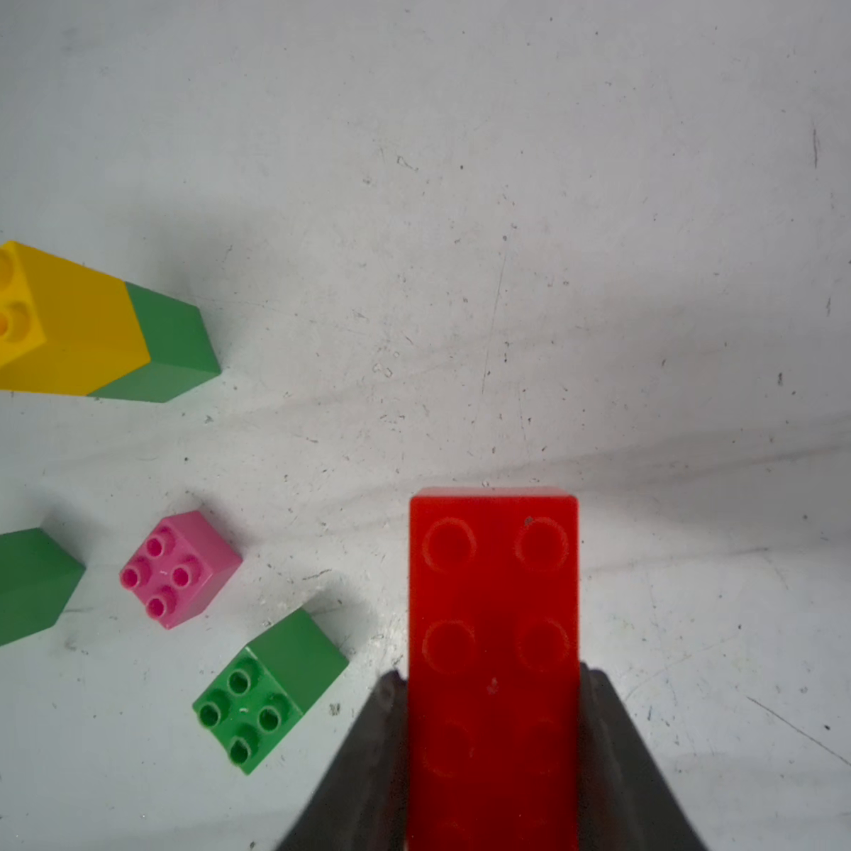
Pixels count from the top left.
* **the small green studded plastic cube at <284, 669> real width:** 3cm
* **camera range to the small green studded plastic cube at <284, 669>:** 17cm
* **nearest pick (the green base cube at <184, 364>, the yellow cube at <38, 317>):** the yellow cube
